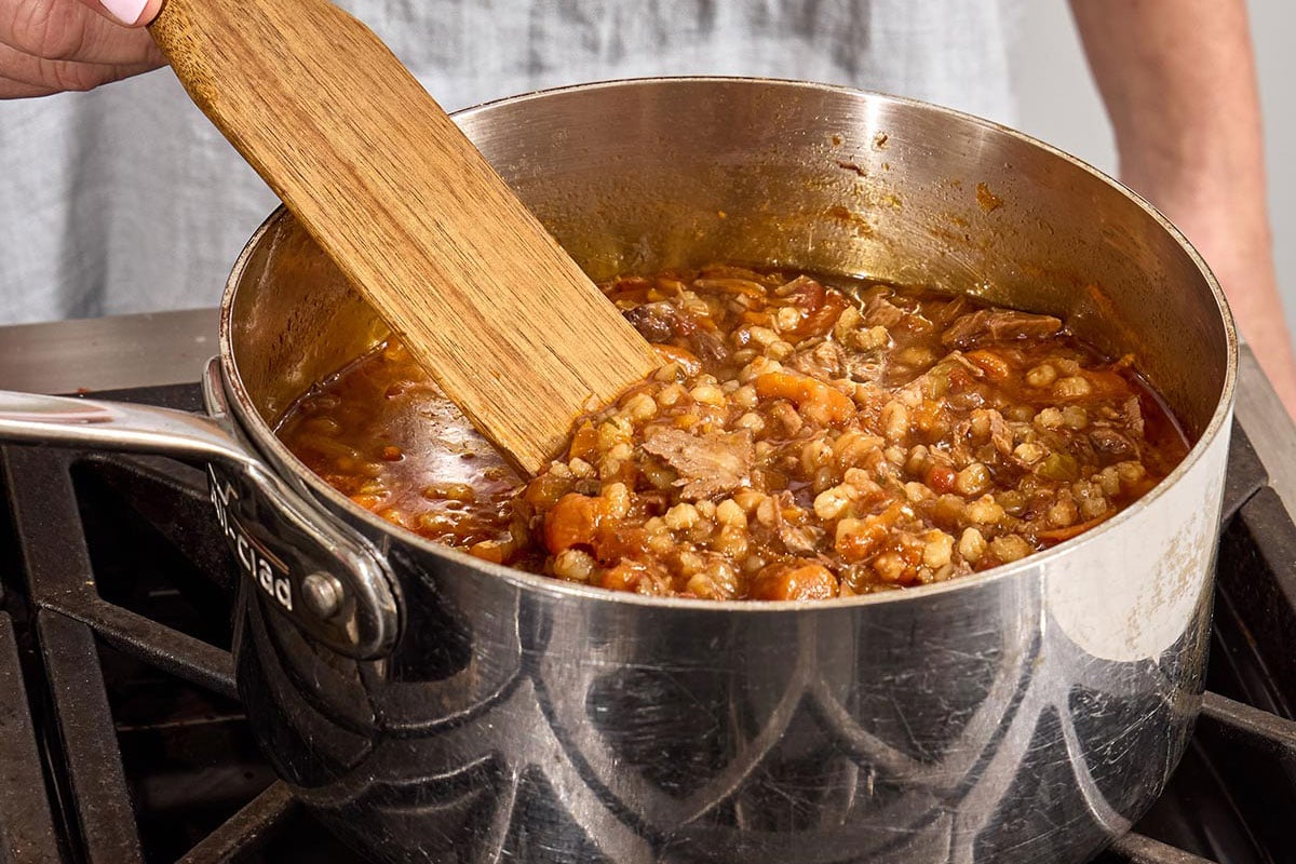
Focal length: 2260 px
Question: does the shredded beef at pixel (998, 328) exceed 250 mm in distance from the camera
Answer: Yes.

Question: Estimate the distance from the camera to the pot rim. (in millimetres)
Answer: 394

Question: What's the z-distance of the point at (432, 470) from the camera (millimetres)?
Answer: 543

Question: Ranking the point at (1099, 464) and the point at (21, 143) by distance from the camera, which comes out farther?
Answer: point at (21, 143)

